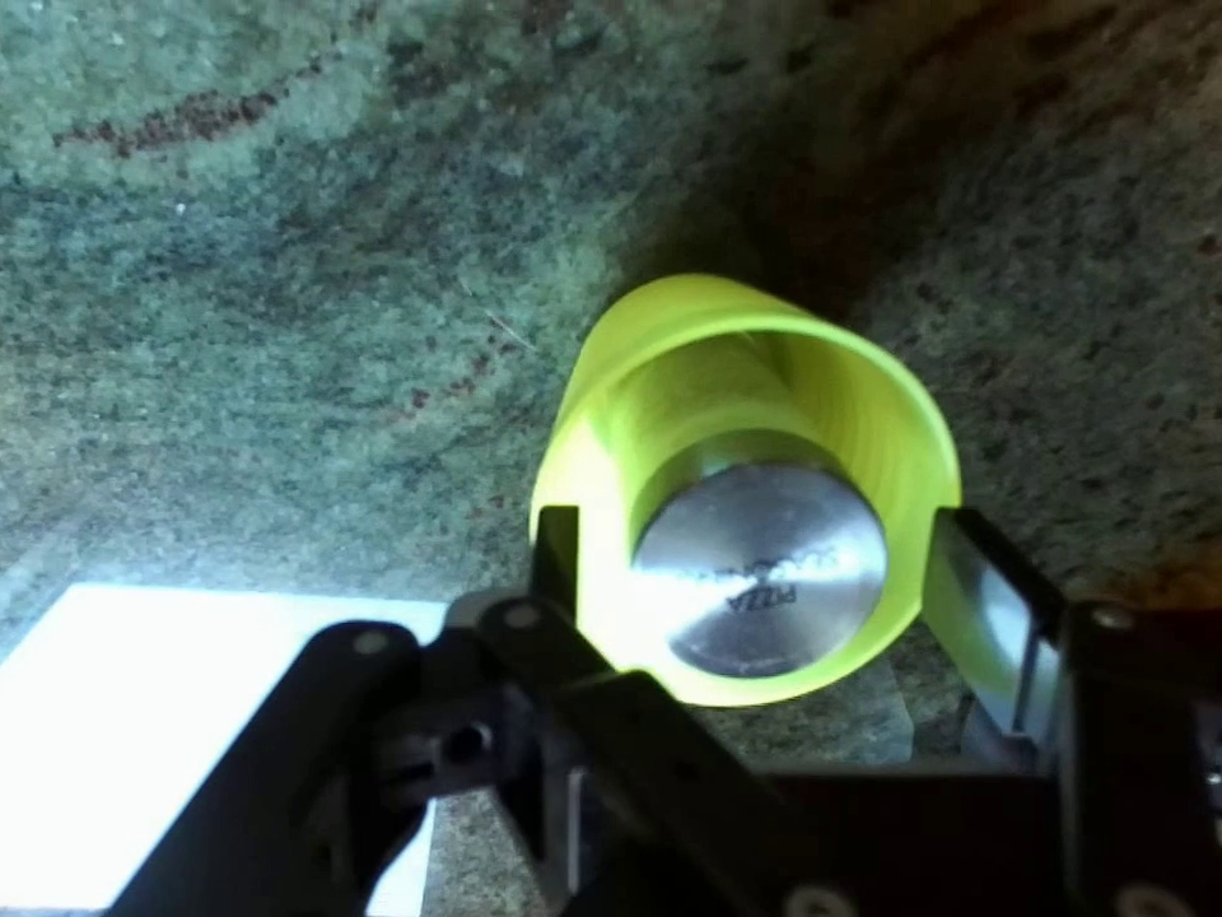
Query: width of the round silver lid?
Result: about 4.0 cm
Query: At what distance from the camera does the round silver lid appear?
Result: about 15.8 cm
